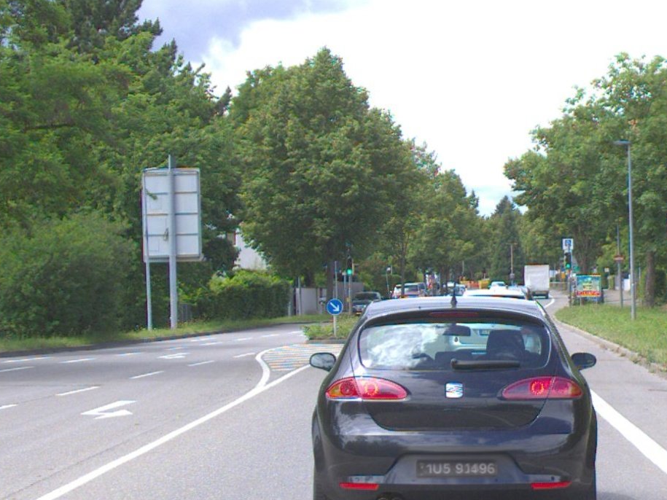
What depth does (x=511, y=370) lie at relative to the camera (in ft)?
48.7

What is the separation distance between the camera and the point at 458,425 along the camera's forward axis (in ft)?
45.8

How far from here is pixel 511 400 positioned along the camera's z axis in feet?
46.4

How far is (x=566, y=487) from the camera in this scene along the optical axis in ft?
45.8

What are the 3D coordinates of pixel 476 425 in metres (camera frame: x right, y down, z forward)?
(0.81, 0.98, 14.06)

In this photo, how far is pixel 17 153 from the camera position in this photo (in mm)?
67348

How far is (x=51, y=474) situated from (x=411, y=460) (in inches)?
287

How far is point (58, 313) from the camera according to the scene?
73043 millimetres

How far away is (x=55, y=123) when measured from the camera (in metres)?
64.4

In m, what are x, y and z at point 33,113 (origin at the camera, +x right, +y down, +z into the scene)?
(-7.32, -3.33, 61.54)

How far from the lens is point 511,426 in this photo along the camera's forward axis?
14.2 meters

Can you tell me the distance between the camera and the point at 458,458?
46.0ft

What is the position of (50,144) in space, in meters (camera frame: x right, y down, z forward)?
(-6.97, -2.58, 62.02)
